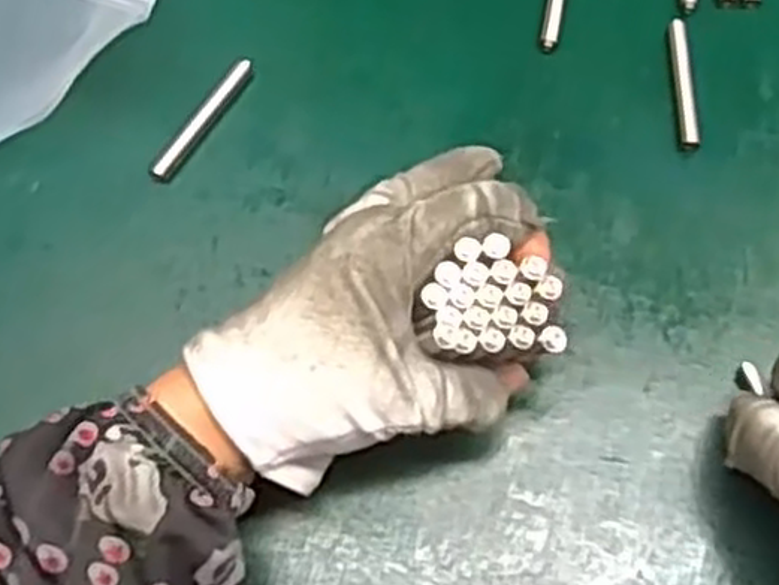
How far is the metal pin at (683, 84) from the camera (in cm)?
41.9
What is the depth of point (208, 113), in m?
0.403
